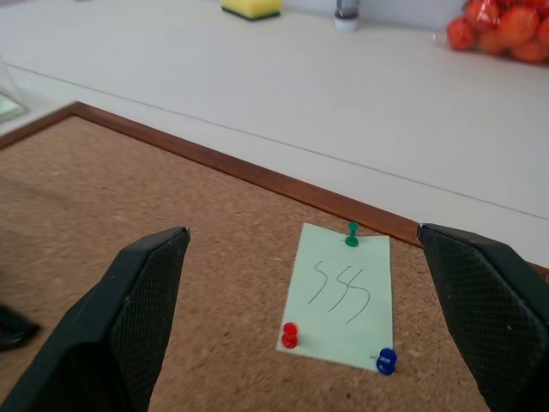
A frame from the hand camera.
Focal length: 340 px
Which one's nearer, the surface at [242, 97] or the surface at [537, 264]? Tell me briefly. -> Going with the surface at [537, 264].
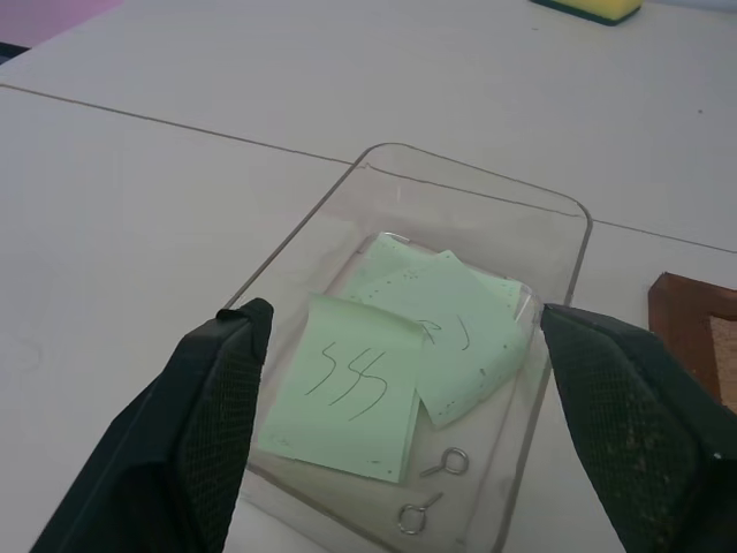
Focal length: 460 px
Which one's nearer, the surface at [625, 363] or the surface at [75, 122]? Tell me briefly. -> Going with the surface at [625, 363].
